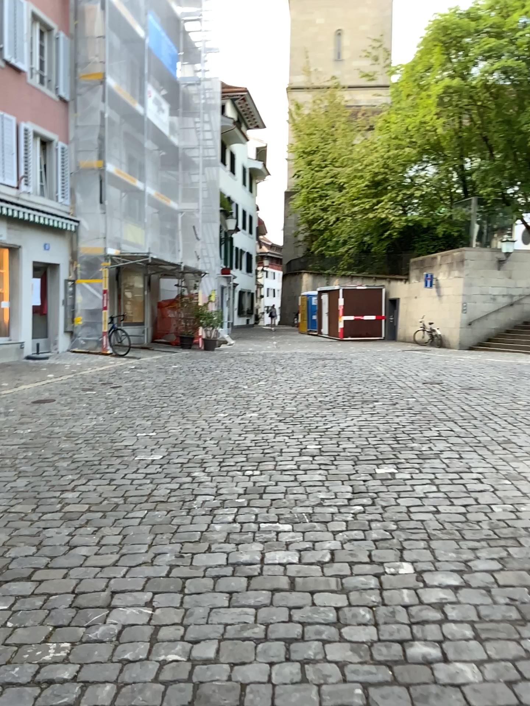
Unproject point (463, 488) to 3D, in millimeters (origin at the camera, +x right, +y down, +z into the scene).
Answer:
(1303, 906, 3869)

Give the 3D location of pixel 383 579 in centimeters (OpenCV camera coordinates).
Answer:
(53, 104, 266)

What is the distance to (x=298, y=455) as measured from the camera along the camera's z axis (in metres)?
4.82

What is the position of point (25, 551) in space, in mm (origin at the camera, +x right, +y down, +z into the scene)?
(-1268, 1056, 3084)

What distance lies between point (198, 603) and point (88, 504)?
151 cm

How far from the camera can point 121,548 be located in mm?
3059

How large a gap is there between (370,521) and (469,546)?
58cm

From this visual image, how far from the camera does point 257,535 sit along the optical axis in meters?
3.19

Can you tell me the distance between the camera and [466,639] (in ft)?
7.17

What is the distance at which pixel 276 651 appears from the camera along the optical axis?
2158 millimetres

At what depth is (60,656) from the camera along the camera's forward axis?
2166mm

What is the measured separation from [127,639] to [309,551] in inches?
41.2

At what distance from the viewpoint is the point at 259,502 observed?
3713 mm

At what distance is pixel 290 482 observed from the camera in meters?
4.11

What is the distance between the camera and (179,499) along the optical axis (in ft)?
12.5
